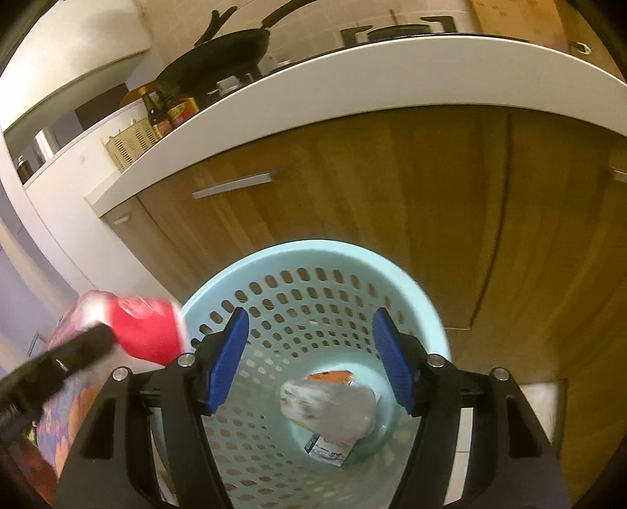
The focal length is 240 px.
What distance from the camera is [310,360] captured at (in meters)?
0.360

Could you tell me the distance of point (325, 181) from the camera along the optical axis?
0.232 meters

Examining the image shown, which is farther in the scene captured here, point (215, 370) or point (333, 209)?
point (333, 209)

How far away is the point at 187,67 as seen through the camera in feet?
1.106

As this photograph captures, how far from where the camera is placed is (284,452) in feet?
0.814

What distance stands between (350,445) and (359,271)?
0.713 ft

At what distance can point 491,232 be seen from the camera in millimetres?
194

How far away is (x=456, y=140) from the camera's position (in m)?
0.151

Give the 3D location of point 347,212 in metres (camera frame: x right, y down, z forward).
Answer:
(0.037, -0.045, 0.252)

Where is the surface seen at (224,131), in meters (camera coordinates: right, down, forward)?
(-0.087, -0.122, 0.206)

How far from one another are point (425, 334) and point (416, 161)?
0.452ft

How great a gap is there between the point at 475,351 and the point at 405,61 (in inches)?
18.32

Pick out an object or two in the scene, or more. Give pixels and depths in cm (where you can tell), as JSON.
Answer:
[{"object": "clear plastic container", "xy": [333, 407]}, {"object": "cup", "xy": [144, 333]}, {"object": "small carton", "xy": [329, 450], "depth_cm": 23.4}]

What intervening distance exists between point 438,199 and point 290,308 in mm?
215

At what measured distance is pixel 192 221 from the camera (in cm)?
37.8

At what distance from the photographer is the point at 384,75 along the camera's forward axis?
126 mm

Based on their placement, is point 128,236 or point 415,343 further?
point 128,236

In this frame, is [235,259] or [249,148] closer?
[249,148]
